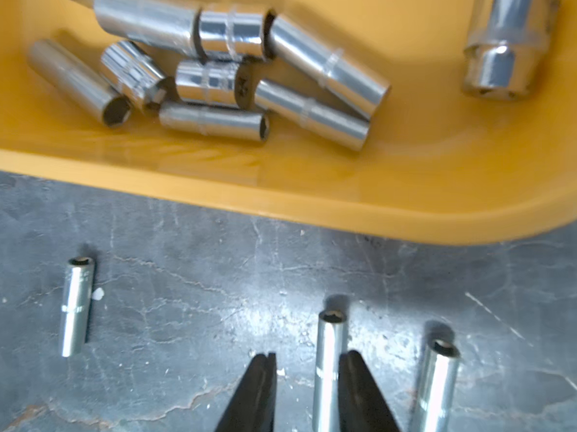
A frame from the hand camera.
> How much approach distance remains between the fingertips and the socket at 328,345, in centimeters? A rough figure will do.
Approx. 3 cm.
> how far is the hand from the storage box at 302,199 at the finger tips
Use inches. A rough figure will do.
It's 2 in.
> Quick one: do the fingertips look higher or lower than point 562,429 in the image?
In the image, the fingertips appear higher than point 562,429.
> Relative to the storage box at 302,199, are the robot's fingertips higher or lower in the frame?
In the frame, the robot's fingertips appear lower than the storage box at 302,199.
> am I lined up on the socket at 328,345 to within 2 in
yes
